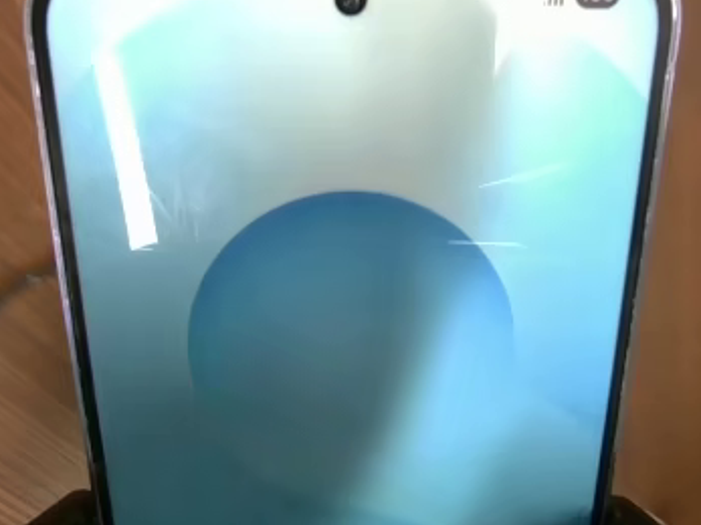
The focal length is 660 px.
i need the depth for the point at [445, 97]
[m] Looks like 0.072 metres.
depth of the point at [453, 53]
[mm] Looks like 71 millimetres.
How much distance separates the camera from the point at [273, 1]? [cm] Maybe 7.0 centimetres.
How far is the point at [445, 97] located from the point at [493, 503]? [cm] I get 5.1 centimetres.
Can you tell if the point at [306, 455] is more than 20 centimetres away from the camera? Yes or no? No
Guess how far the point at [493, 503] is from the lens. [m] Depth: 0.084 metres.
